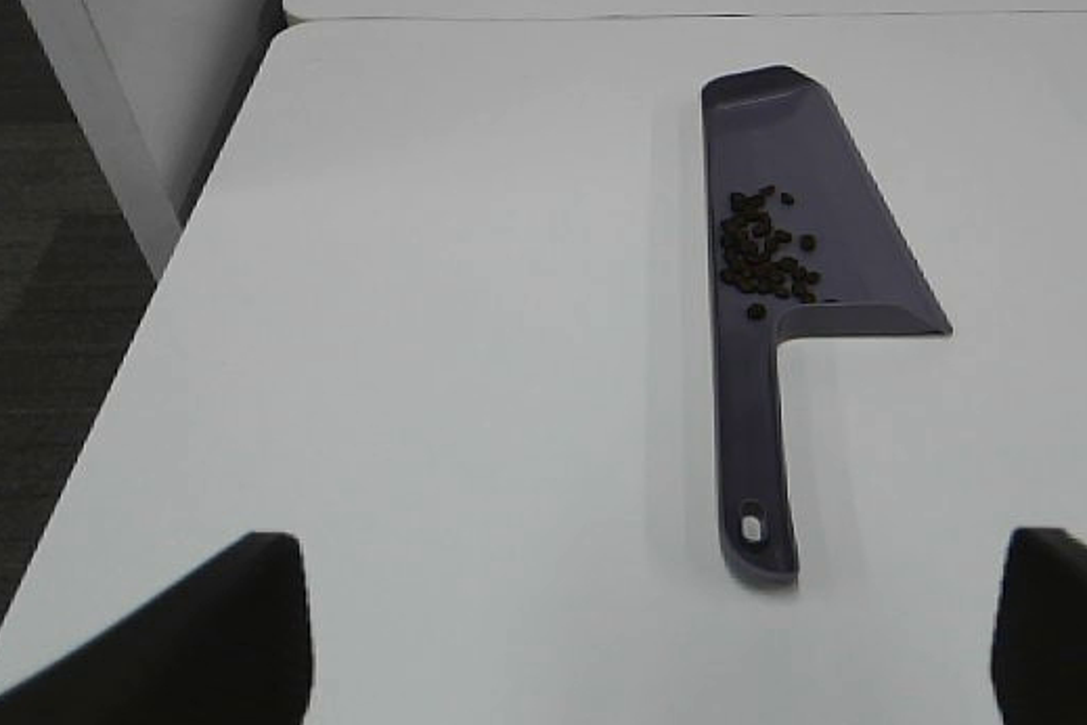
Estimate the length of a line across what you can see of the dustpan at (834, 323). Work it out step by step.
True size ≈ 11.5 cm
Edge pixels: (713, 329), (947, 319)
Size in the image = √((947 - 713)² + (329 - 319)²) = 234 px
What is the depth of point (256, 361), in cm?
49.1
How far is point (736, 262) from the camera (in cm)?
53.3
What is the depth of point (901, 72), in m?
0.649
